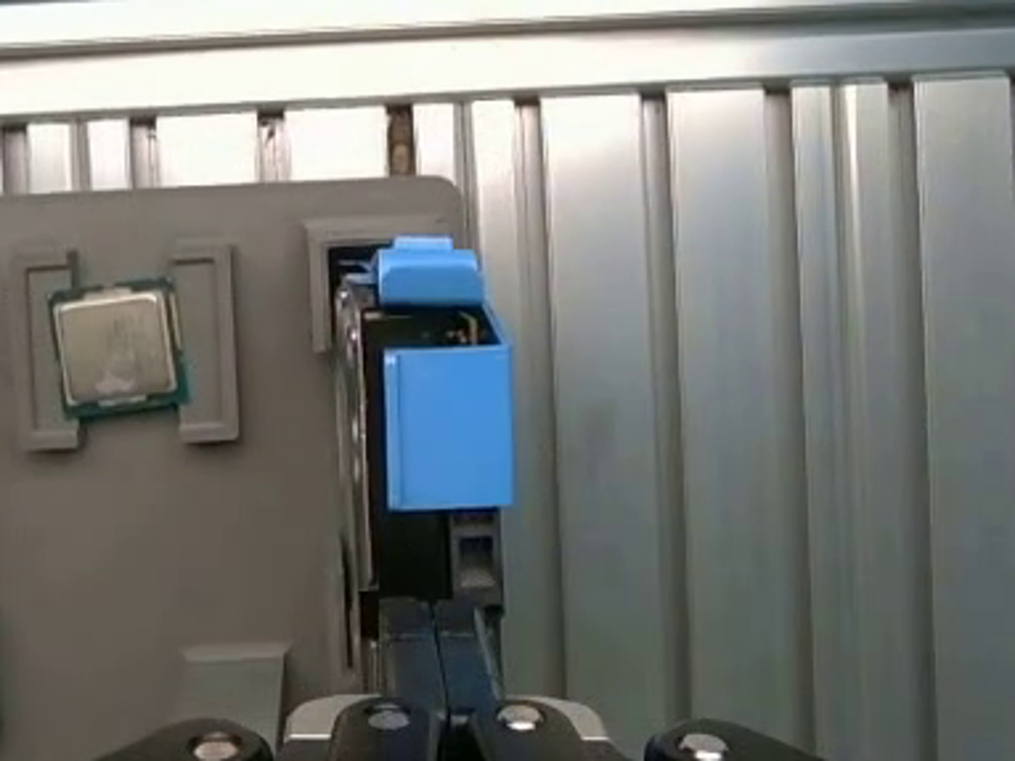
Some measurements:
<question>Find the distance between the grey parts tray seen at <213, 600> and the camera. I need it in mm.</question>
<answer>320mm</answer>
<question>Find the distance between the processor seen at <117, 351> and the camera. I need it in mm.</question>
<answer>305mm</answer>
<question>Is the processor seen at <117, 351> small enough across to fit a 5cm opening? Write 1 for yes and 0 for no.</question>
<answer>1</answer>
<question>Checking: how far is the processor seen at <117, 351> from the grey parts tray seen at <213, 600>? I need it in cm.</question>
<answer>8.3cm</answer>
